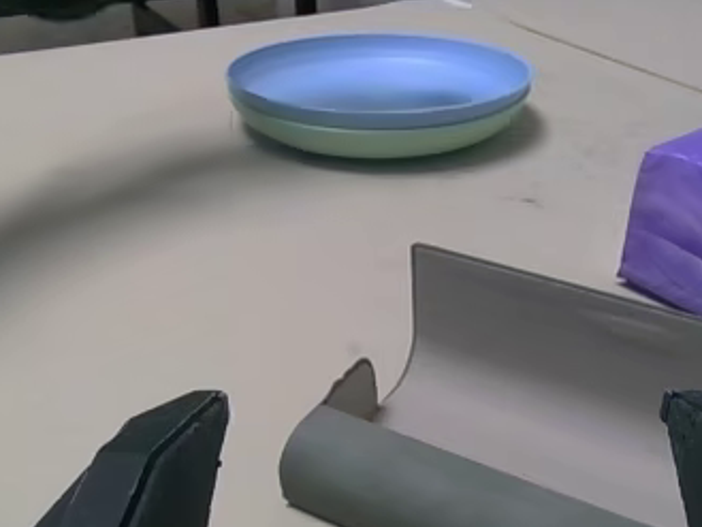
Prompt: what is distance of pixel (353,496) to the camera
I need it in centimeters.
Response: 23.9 centimeters

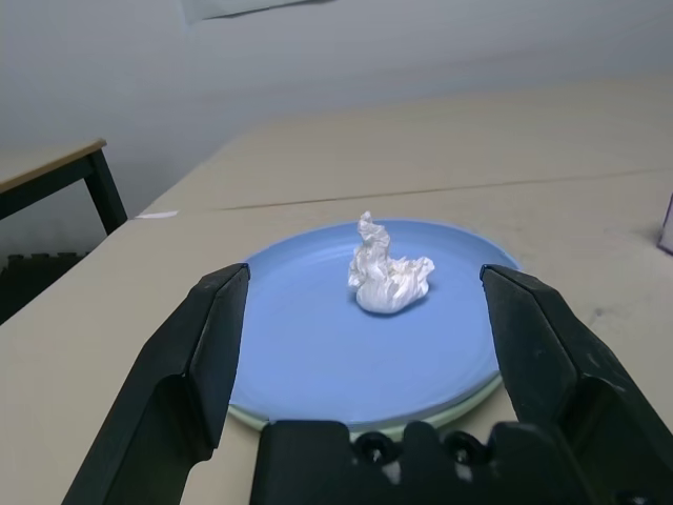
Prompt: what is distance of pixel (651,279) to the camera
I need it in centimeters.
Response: 26.9 centimeters

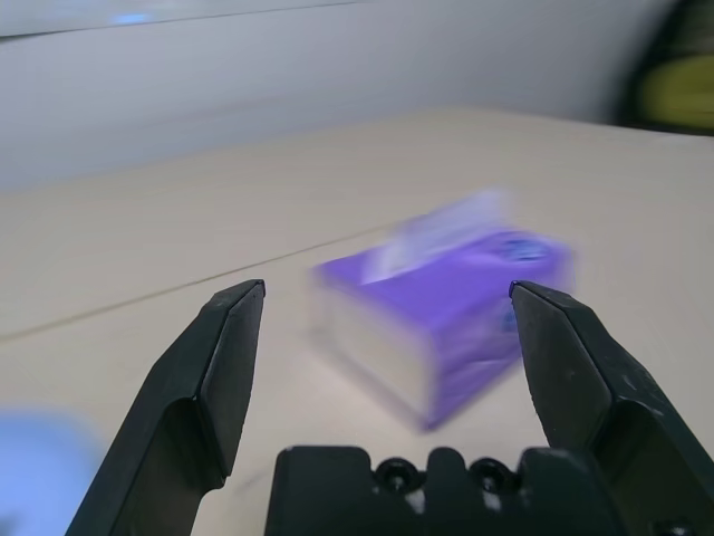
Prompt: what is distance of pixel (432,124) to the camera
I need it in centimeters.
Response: 97.7 centimeters

